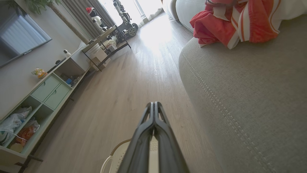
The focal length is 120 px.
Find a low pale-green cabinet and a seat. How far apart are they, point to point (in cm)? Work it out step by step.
Low pale-green cabinet: pixel (43, 95), depth ~ 138.5 cm
Seat: pixel (252, 95), depth ~ 18.3 cm
Offset across the image ~ 145.9 cm
Depth offset = 138.5 - 18.3 = 120.2 cm
Total distance = sqrt(offset across the image**2 + depth offset**2) = sqrt(145.9**2 + 120.2**2) = 189.0 cm
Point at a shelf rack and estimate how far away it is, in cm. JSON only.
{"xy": [107, 48], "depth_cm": 275.9}
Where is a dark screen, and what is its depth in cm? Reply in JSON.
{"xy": [18, 40], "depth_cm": 170.1}
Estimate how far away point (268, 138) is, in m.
0.15
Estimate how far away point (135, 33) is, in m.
3.17
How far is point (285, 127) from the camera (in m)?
0.14
